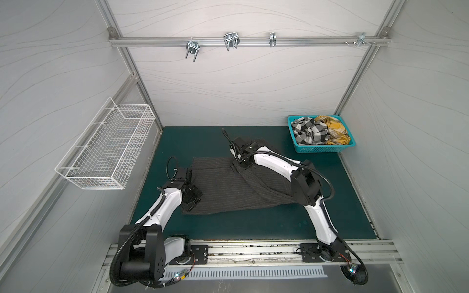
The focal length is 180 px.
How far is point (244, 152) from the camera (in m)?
0.73
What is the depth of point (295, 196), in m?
0.59
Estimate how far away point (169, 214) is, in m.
0.53
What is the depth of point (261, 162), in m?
0.68
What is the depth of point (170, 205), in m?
0.54
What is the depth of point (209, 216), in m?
0.86
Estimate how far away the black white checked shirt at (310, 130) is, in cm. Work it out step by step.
Physical size ~ 16.4 cm
Endpoints: (310, 117), (310, 144)
Apparent size = 144 - 117 = 27 px
Distance = focal length * physical size / apparent size = 180 * 16.4 / 27 = 109.3 cm
